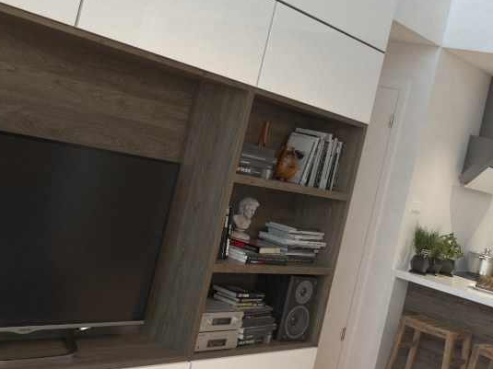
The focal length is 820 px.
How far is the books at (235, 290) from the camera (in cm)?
397.9
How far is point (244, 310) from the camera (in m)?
3.940
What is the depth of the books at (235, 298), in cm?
396.7
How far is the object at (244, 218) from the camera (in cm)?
395.8
